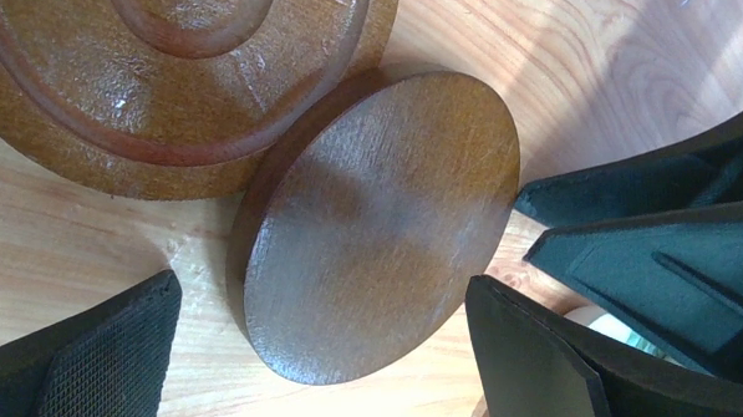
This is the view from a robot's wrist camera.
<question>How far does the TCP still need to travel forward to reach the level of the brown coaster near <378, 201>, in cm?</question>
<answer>2.5 cm</answer>
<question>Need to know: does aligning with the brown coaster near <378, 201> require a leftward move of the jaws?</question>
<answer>no</answer>
